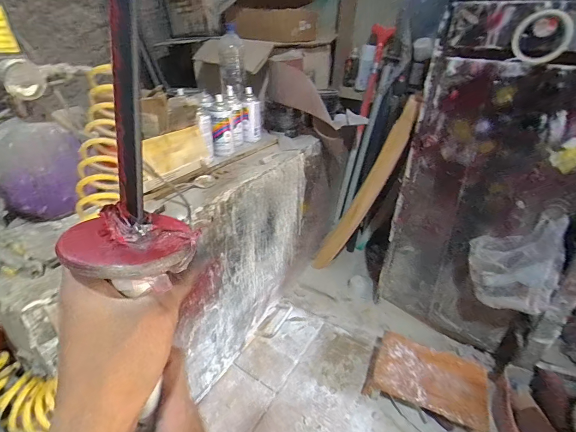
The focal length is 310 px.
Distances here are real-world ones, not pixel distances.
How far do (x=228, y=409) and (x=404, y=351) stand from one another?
52.6 cm

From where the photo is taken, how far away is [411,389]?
0.839 meters

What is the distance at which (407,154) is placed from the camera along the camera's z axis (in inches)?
37.02

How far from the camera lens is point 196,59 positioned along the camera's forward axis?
1252 mm

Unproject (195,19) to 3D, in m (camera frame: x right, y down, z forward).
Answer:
(-0.357, -0.756, 1.207)

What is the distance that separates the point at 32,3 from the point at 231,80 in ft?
2.098

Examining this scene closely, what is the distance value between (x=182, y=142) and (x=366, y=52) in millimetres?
1005

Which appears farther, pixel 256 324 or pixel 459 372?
pixel 256 324

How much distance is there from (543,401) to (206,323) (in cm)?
99.1

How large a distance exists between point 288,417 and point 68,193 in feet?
2.488

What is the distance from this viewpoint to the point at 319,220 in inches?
51.81

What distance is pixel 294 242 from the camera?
116.7 centimetres

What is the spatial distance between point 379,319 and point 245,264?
0.570 meters

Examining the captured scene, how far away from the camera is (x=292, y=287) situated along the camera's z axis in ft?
4.090

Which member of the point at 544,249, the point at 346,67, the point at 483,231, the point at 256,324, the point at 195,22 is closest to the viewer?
the point at 544,249

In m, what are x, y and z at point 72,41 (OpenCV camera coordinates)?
(-0.738, -0.596, 1.076)

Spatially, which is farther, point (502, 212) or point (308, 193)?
point (308, 193)

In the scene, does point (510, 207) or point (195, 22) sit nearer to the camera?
point (510, 207)

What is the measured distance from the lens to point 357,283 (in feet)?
4.080

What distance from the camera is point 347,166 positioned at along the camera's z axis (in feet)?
4.590

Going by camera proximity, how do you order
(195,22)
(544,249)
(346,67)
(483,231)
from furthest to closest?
(346,67) > (195,22) > (483,231) > (544,249)

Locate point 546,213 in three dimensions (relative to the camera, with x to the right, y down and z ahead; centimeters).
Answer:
(65.2, -0.5, 79.3)

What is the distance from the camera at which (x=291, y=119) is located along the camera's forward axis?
106.9 cm
